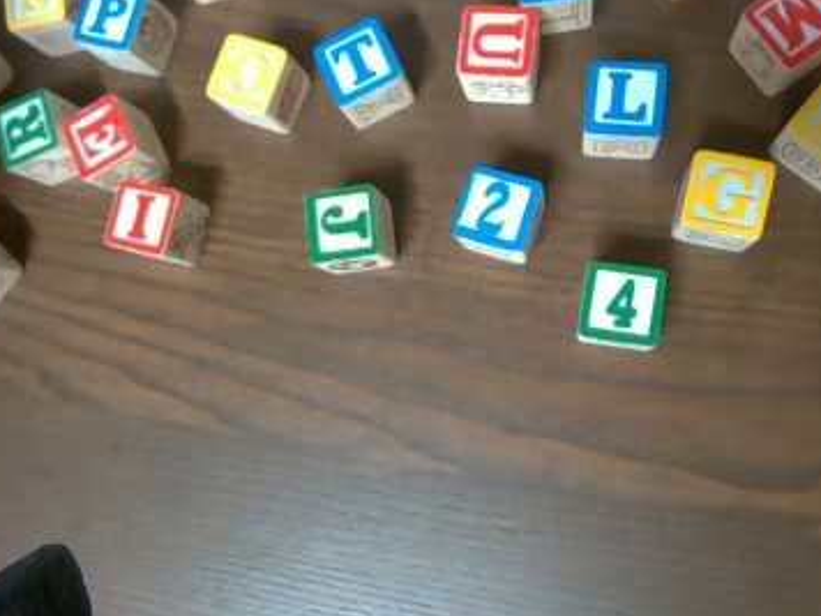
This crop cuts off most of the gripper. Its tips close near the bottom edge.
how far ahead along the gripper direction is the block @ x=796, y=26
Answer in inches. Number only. 9
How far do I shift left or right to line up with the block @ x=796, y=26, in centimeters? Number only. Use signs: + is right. +13
